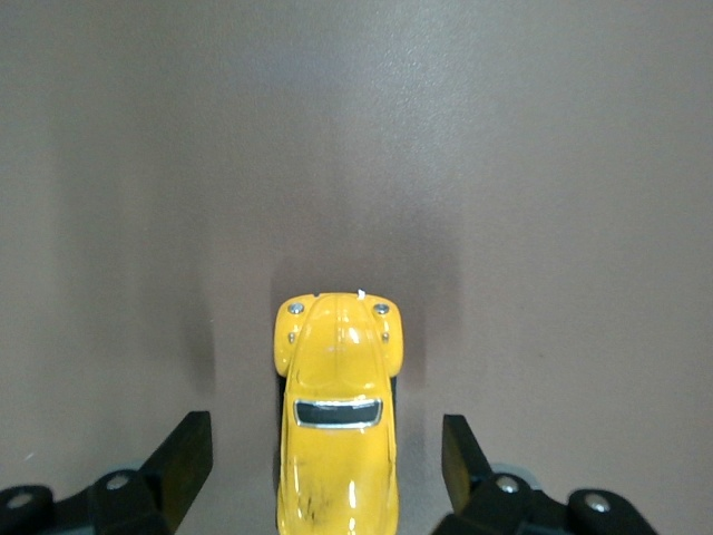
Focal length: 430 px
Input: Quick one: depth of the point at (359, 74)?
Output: 170 mm
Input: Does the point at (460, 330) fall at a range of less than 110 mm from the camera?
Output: Nope
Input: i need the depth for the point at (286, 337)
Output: 147 mm
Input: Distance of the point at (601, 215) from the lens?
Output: 180 mm
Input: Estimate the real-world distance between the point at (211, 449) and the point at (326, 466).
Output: 46 mm
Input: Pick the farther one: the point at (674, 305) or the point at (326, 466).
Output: The point at (674, 305)
